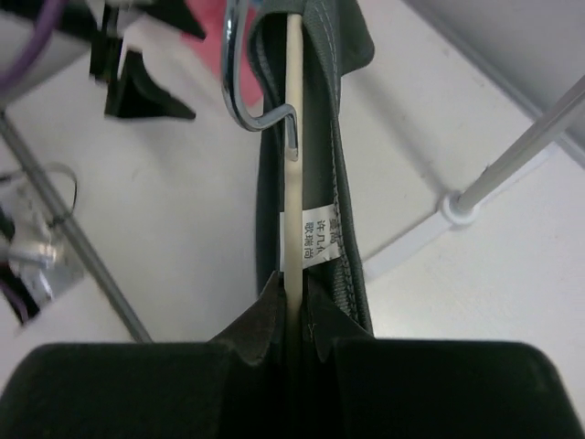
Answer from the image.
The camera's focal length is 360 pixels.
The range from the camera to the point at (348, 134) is 24in.
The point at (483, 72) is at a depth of 24in.
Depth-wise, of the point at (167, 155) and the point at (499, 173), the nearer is the point at (499, 173).
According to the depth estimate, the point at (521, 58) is 24in from the camera.
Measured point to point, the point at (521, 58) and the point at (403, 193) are 12in apart.
